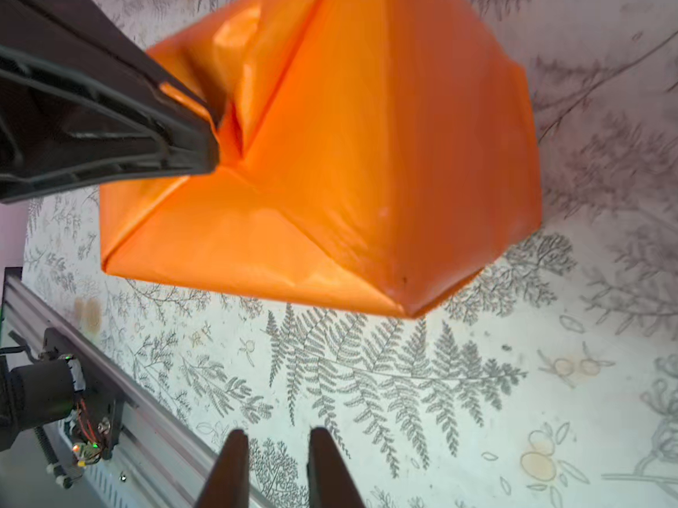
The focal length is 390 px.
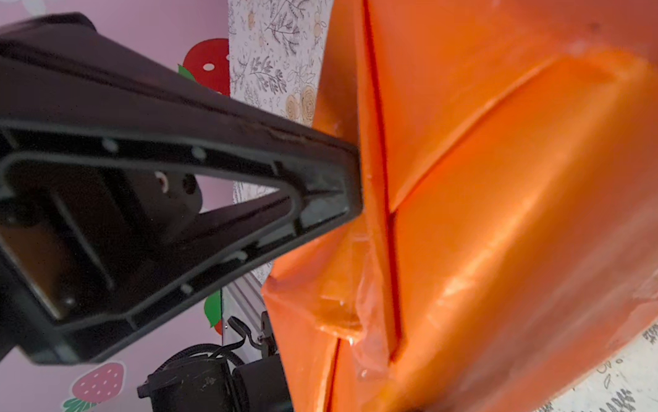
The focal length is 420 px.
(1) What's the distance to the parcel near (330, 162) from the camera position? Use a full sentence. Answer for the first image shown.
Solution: The scene depth at the parcel near (330, 162) is 8.5 cm.
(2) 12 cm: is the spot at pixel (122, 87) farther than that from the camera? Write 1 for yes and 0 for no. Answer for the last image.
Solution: 0
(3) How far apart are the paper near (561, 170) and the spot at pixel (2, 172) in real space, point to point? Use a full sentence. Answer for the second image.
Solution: The paper near (561, 170) and the spot at pixel (2, 172) sit about 9.7 cm from each other.
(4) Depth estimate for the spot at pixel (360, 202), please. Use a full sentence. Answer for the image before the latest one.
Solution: The scene depth at the spot at pixel (360, 202) is 8.3 cm.
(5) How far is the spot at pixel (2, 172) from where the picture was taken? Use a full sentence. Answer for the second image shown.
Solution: Relative to the camera, the spot at pixel (2, 172) sits at a depth of 8.8 cm.
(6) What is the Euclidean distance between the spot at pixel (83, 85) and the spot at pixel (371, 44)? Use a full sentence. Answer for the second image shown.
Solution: The distance of the spot at pixel (83, 85) from the spot at pixel (371, 44) is about 5.7 cm.
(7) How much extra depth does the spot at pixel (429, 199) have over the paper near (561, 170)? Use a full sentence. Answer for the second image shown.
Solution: Relative to the paper near (561, 170), the spot at pixel (429, 199) is further back by 2.1 cm.
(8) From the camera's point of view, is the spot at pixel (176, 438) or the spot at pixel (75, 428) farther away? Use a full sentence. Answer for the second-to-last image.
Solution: Seen from the camera, of the spot at pixel (75, 428) and the spot at pixel (176, 438) the further one is the spot at pixel (75, 428).
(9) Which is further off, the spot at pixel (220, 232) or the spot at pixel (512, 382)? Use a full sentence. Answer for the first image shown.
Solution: Of the spot at pixel (220, 232) and the spot at pixel (512, 382), the camera is farther from the spot at pixel (512, 382).
